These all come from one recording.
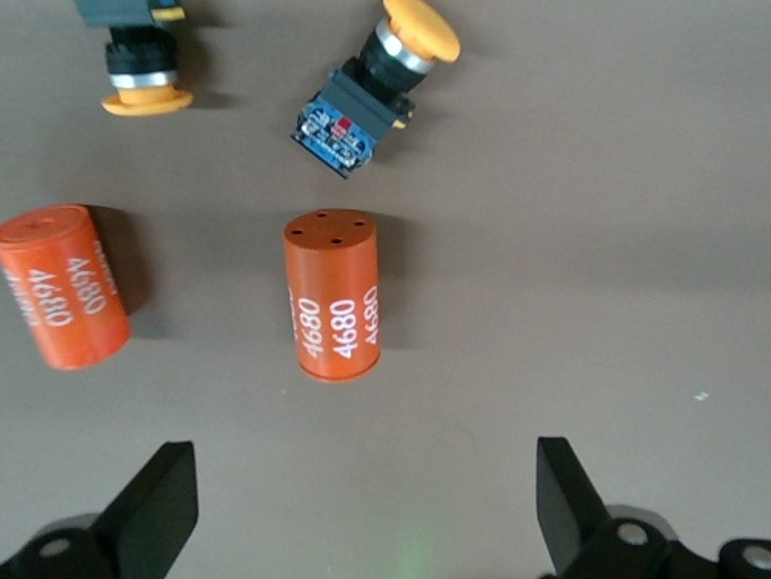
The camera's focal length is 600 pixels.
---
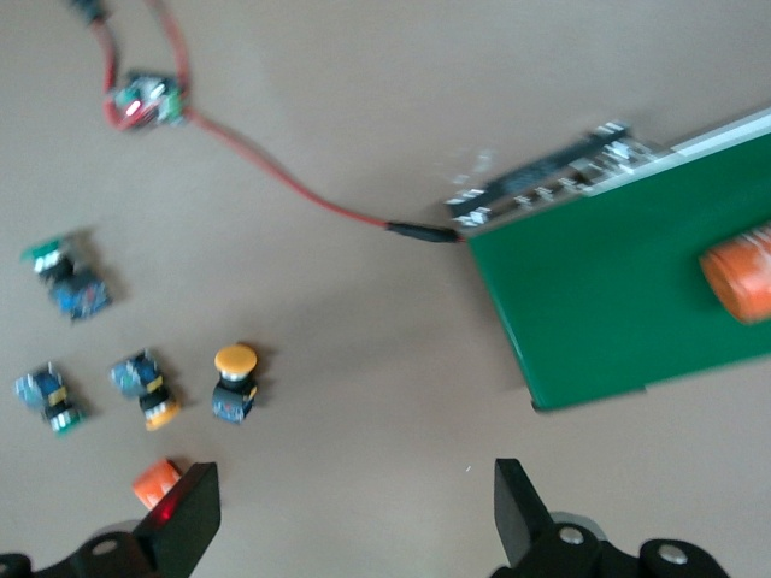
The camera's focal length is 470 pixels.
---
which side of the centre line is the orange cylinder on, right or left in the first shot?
left
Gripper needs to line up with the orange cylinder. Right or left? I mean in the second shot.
right
